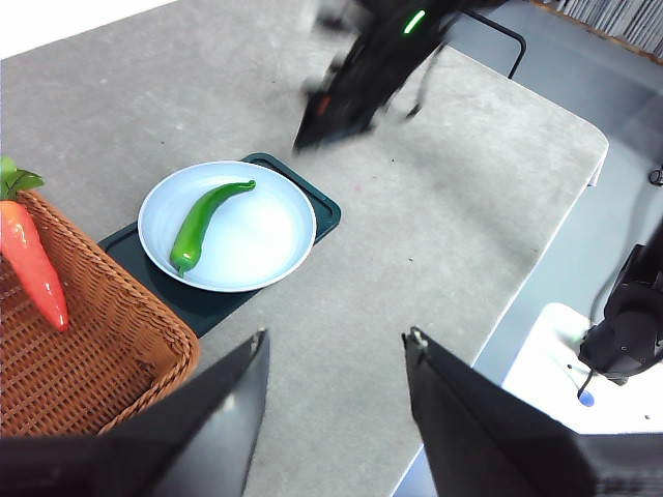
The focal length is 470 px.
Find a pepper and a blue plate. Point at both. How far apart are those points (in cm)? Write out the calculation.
Pepper: at (188, 247), depth: about 52.4 cm
Blue plate: at (261, 232), depth: about 58.3 cm
Offset in the image plane: about 7.4 cm
Depth offset = 58.3 - 52.4 = 5.9 cm
Straight-line distance = sqrt(offset in the image plane^2 + depth offset^2) = sqrt(7.4^2 + 5.9^2) = 9.5 cm
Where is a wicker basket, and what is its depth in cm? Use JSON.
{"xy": [81, 380], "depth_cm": 43.0}
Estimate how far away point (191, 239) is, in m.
0.53
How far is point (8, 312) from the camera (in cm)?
45.5
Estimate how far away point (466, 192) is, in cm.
70.5
